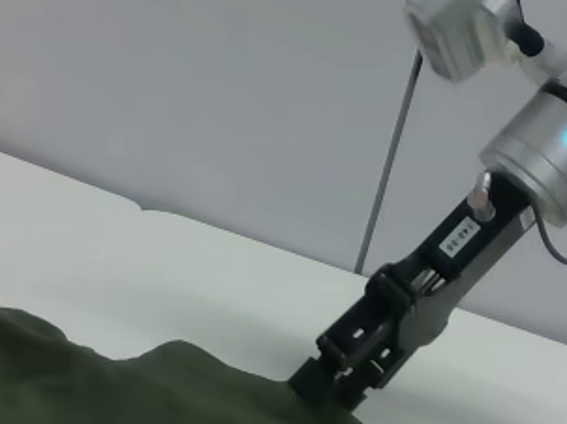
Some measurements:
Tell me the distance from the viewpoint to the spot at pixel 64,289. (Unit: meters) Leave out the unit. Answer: 0.713
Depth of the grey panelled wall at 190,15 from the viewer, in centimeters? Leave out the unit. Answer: 89.9
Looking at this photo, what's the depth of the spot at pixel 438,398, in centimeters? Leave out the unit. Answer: 69.5
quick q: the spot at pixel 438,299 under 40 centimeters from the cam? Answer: no
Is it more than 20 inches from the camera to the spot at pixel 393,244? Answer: yes
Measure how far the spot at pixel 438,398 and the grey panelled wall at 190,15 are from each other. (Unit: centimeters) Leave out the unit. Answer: 37.4
